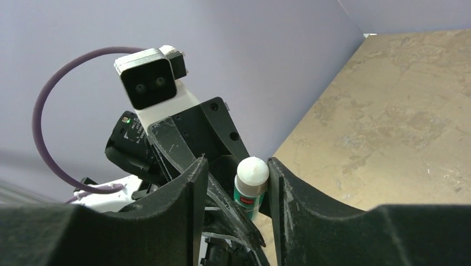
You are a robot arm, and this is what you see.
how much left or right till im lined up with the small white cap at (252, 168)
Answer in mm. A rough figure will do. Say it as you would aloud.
nine millimetres right
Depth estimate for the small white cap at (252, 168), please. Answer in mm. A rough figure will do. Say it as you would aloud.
one hundred thirty millimetres
